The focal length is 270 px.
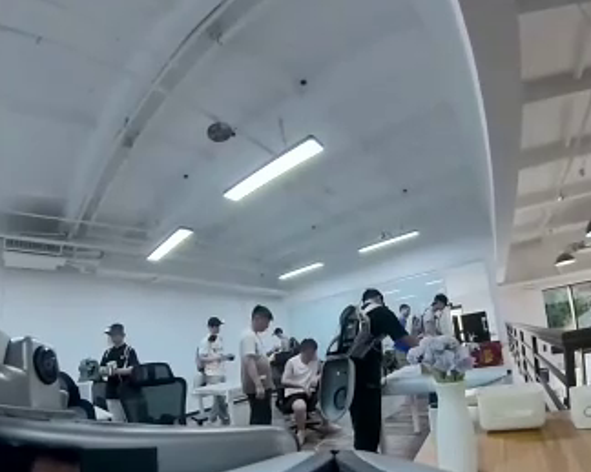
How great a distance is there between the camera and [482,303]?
4.590 meters

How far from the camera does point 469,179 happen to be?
181.93 inches

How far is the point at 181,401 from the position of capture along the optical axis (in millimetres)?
1787

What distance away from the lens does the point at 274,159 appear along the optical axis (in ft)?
8.791

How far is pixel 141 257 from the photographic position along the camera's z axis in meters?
4.870

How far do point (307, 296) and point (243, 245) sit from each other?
1910 mm

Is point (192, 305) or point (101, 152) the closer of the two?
point (101, 152)

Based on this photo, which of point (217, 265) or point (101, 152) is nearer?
point (101, 152)

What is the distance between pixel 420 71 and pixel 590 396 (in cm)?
323.1

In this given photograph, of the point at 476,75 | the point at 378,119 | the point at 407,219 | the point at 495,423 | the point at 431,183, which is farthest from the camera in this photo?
the point at 407,219

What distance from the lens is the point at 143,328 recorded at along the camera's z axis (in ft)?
14.766

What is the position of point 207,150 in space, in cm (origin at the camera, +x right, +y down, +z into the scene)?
(-112.2, -111.2, 360.0)

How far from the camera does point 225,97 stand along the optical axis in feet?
9.577

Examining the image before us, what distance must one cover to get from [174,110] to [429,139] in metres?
3.236

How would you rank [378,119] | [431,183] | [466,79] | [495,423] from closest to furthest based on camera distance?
[495,423] < [466,79] < [378,119] < [431,183]

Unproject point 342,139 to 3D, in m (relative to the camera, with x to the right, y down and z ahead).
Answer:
(0.589, -1.307, 3.725)

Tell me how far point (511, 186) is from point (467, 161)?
2.606 m

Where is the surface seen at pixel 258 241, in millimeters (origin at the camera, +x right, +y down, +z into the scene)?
(-841, 111, 6316)

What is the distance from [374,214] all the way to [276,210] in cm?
207.2

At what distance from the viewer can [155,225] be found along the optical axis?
4955mm

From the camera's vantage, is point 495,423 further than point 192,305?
No

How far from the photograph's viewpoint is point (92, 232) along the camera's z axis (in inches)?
169.64

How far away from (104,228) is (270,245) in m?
3.441
